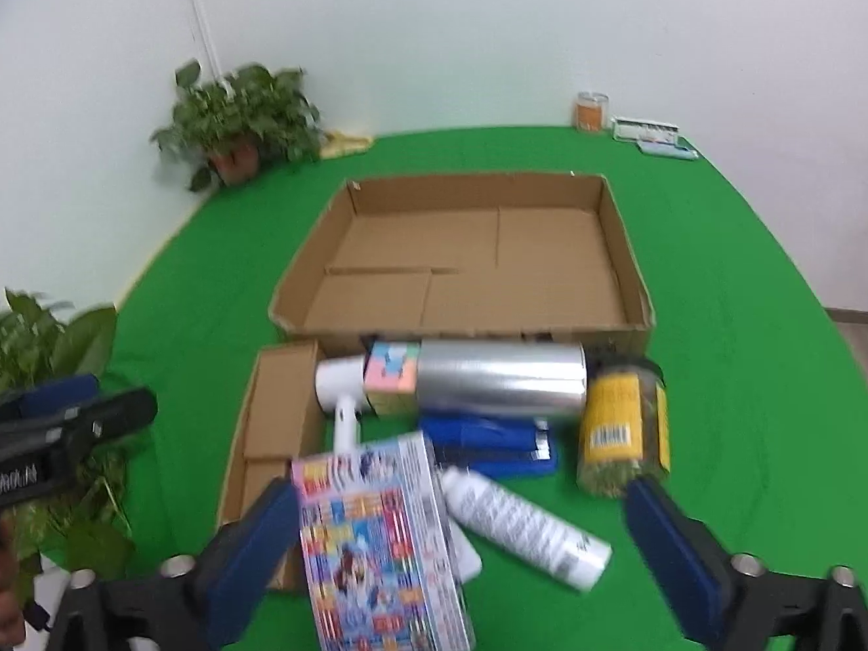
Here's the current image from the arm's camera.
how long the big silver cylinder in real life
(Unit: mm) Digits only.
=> 154
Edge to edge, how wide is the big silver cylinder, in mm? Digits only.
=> 70
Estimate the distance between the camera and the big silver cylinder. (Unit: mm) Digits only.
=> 365
